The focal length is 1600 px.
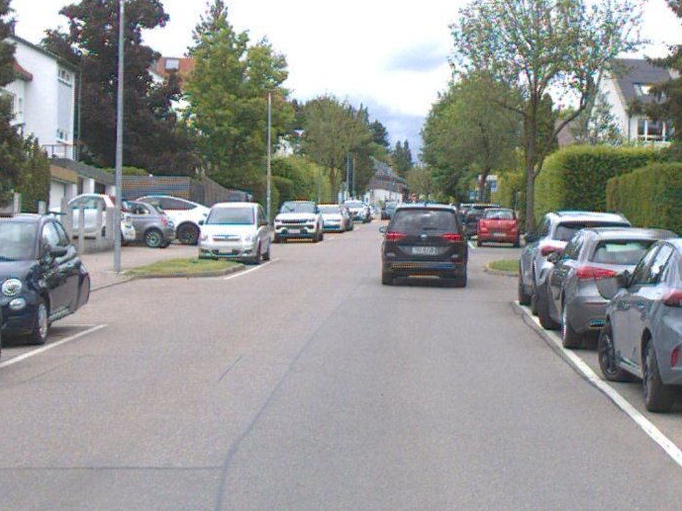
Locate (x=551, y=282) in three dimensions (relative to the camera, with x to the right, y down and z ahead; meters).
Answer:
(2.94, 0.35, 22.17)

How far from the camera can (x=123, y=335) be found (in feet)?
65.8

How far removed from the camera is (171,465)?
10137 millimetres

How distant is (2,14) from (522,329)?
23552 mm

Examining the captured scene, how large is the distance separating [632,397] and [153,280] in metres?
20.1

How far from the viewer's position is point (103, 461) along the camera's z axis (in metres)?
10.2

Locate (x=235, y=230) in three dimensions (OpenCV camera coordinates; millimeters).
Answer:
(-2824, -642, 43185)

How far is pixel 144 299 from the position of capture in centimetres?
2701

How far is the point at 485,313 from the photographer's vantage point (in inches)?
968

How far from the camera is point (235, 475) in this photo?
9565mm

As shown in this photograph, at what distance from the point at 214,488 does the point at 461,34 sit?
33.0 meters

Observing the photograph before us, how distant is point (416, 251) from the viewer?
105 ft

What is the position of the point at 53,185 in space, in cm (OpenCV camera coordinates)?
(-834, -195, 4709)

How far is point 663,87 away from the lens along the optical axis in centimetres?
4222

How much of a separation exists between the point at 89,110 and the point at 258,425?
222 ft

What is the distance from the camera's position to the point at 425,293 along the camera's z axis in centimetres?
2939
